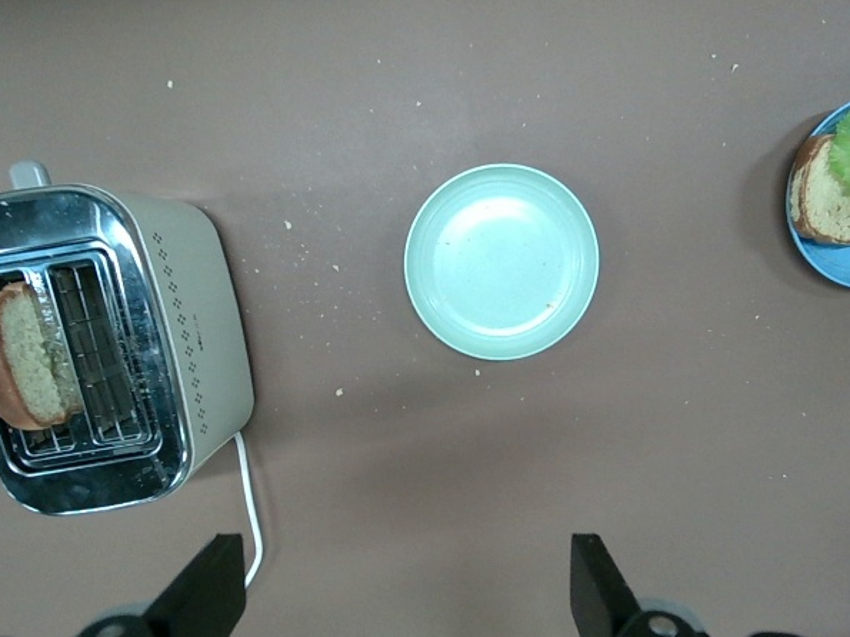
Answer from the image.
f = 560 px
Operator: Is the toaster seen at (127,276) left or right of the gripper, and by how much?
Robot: left: 22.2cm
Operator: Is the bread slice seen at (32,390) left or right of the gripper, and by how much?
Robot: left: 28.1cm
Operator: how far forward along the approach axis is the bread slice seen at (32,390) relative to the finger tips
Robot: 22.3cm
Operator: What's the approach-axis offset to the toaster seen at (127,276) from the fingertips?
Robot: 24.7cm
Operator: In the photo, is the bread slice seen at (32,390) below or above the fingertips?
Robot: above
